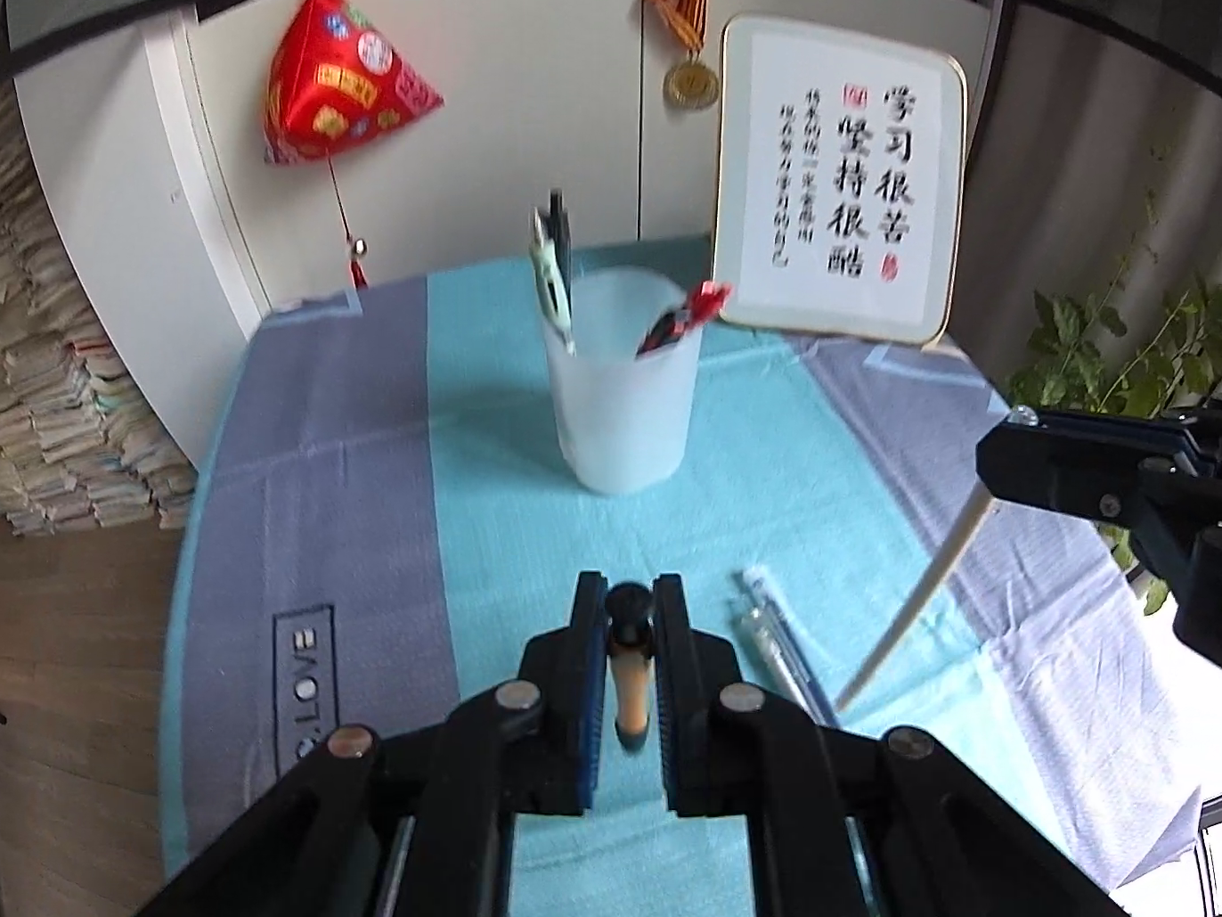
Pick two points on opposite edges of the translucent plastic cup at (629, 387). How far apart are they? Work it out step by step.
Actual size ≈ 11.6 cm
Opposite edges: (613, 269), (644, 487)
Size in the image = √((644 - 613)² + (487 - 269)²) = 220 px
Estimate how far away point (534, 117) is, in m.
0.53
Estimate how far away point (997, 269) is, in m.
0.74
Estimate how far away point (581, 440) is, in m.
0.27
